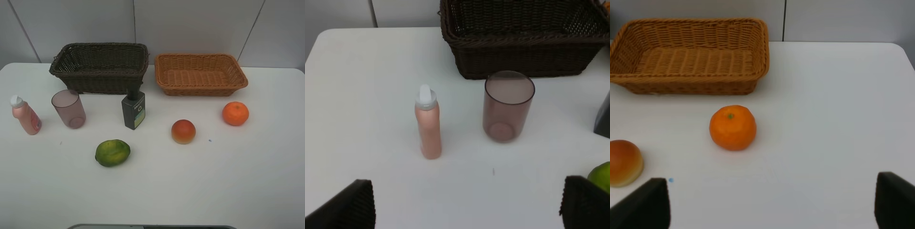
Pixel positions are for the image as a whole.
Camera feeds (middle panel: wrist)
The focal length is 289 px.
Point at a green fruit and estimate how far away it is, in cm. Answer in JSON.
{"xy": [601, 174], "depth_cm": 36.5}
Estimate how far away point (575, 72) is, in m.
0.549
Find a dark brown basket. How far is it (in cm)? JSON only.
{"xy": [520, 43], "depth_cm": 46.4}
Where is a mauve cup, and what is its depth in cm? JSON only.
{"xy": [507, 106], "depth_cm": 38.3}
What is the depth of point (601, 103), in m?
0.518
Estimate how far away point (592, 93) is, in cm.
53.2
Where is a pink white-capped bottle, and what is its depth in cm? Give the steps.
Position in the image: (428, 124)
Edges: (417, 123), (439, 120)
Apparent size = √((439 − 417)² + (123 − 120)²) = 22 px
Actual size ≈ 3.0 cm
Distance = focal length × actual size ÷ apparent size = 289 × 3.0 ÷ 22 = 39.4 cm
